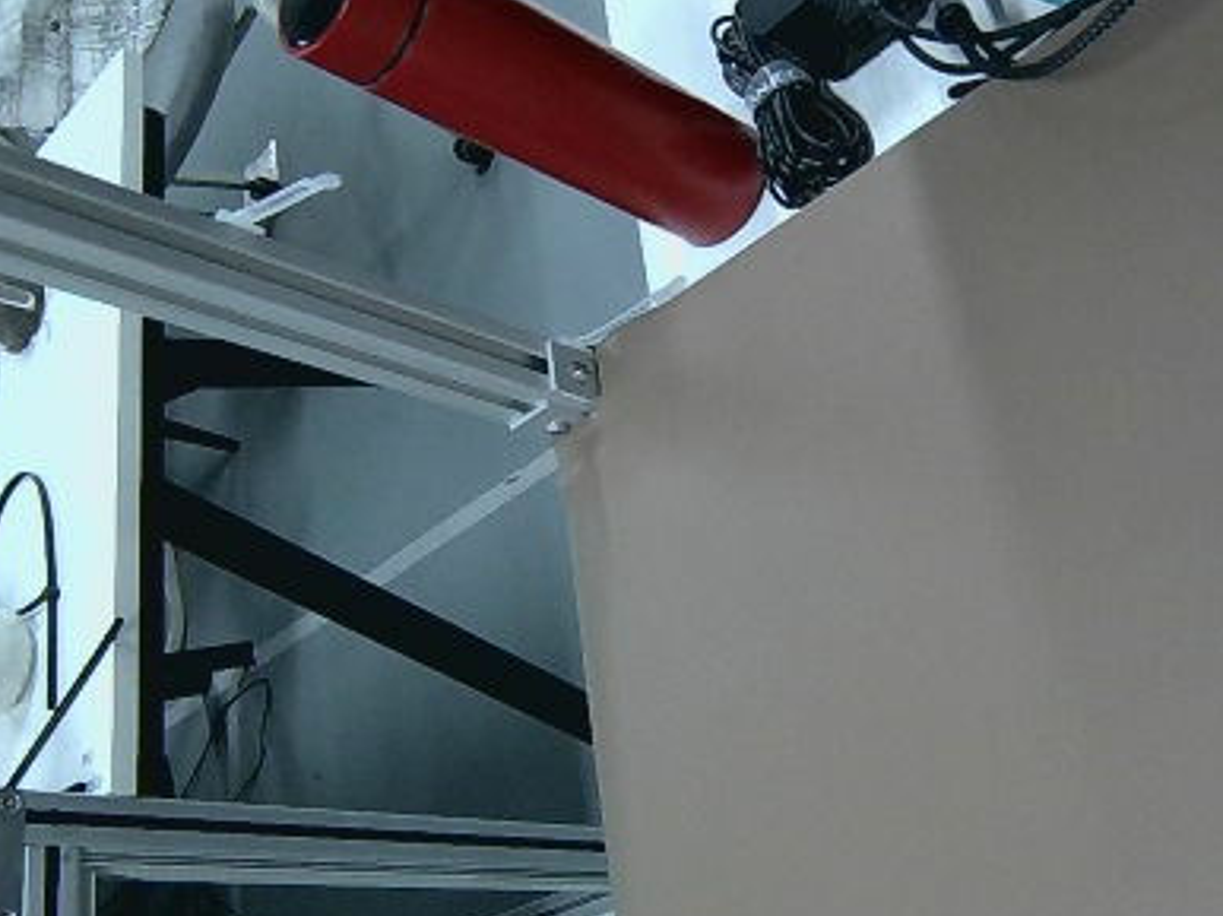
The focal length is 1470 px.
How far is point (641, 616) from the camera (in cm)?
64.4
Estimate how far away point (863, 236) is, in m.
0.584
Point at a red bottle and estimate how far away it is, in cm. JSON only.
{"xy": [533, 77], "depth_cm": 61.5}
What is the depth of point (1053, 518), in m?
0.496
